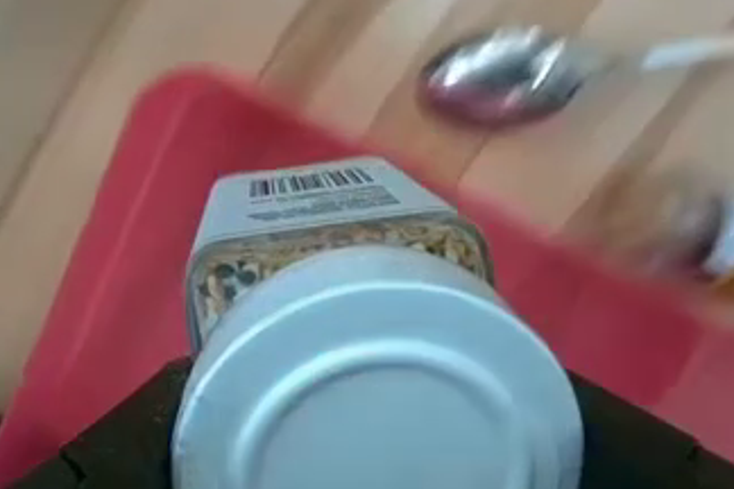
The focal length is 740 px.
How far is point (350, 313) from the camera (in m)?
0.074
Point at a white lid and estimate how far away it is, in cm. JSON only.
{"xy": [379, 442], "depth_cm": 7.5}
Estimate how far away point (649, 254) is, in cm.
29.0
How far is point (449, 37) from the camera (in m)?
0.261
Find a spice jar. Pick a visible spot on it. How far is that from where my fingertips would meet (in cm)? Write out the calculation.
Where the fingertips would meet: at (350, 386), depth: about 11.0 cm
Spice jar: at (284, 213), depth: about 11.2 cm
Ahead = object depth - fingertip depth = 11.2 - 11.0 = 0.2 cm
Right of the fingertips: about -1.0 cm
Down from the fingertips: about -2.6 cm
Distance = sqrt(ahead^2 + right^2 + down^2) = sqrt(0.2^2 + (-1.0)^2 + (-2.6)^2) = 2.8 cm
